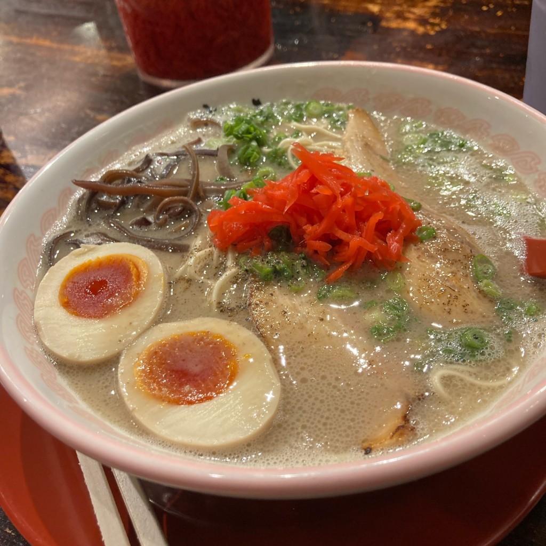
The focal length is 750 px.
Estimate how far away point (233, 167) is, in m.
0.301
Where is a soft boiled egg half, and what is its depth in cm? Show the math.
Position in the image: (200, 383)
Endpoints: (118, 369), (278, 394)
Span in pixels = √((278 − 118)² + (394 − 369)²) = 162 px
Real span ≈ 4.6 cm
Depth = focal length × real span ÷ span in pixels = 750 × 4.6 ÷ 162 = 21.3 cm
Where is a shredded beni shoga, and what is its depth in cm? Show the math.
Position in the image: (322, 215)
Endpoints: (212, 210), (420, 222)
Span in pixels = √((420 − 212)² + (222 − 210)²) = 208 px
Real span ≈ 6.6 cm
Depth = focal length × real span ÷ span in pixels = 750 × 6.6 ÷ 208 = 23.8 cm
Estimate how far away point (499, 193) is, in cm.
26.4
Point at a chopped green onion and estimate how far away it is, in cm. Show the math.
Position in the image: (335, 292)
Endpoints: (316, 291), (356, 293)
Span in pixels = √((356 − 316)² + (293 − 291)²) = 40 px
Real span ≈ 1.2 cm
Depth = focal length × real span ÷ span in pixels = 750 × 1.2 ÷ 40 = 22.5 cm
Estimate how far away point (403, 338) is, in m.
0.226
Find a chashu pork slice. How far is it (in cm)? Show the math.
Position in the image: (431, 256)
Endpoints: (349, 112), (475, 323)
Span in pixels = √((475 − 349)² + (323 − 112)²) = 246 px
Real span ≈ 7.8 cm
Depth = focal length × real span ÷ span in pixels = 750 × 7.8 ÷ 246 = 23.8 cm
